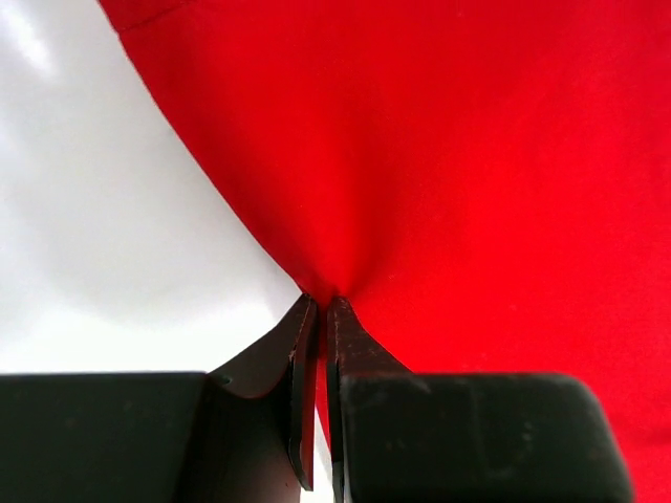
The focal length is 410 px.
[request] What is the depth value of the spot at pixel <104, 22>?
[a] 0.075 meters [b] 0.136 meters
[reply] b
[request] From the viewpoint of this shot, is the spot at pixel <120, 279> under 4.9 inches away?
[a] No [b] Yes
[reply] a
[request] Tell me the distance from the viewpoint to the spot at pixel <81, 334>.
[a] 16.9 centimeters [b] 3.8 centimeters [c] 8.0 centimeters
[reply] a
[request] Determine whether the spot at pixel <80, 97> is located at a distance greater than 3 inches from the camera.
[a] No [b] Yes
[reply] b
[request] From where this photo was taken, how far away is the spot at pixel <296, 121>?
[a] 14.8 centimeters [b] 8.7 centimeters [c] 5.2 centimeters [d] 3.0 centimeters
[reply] a
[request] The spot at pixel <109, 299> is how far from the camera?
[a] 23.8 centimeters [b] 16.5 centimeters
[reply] b
